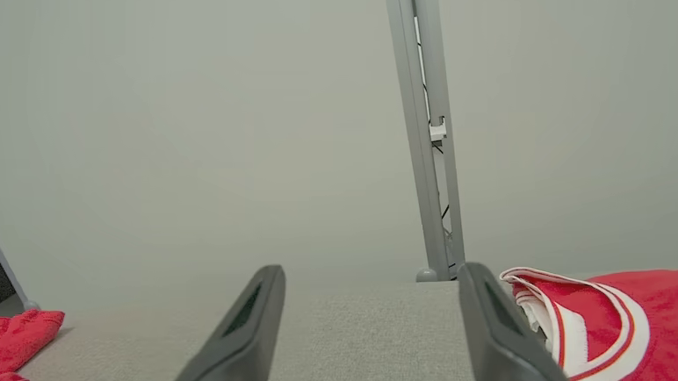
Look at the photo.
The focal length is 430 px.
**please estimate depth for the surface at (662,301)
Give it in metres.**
About 0.295 m.

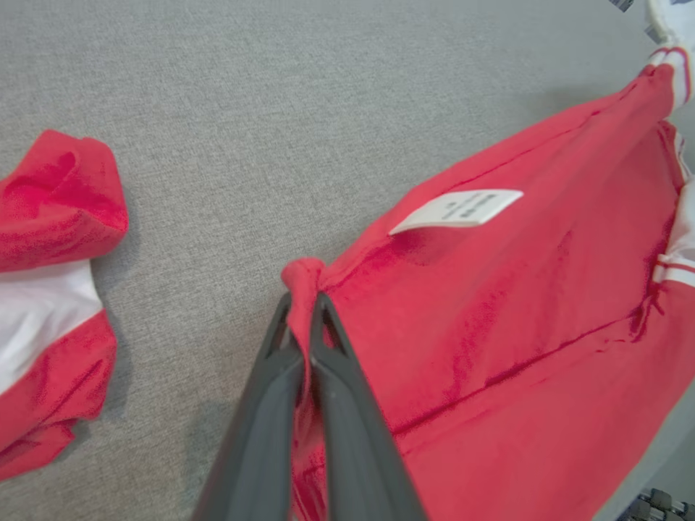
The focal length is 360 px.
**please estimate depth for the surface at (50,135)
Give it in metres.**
About 0.120 m.

